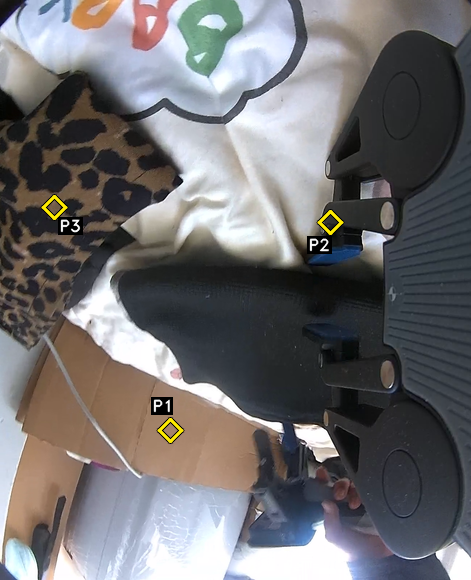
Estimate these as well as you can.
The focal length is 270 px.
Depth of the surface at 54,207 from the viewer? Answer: 11.1 cm.
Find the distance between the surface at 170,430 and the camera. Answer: 51.9 cm.
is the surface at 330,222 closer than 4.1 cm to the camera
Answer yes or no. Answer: No.
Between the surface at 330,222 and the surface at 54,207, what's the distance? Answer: 13.5 cm.
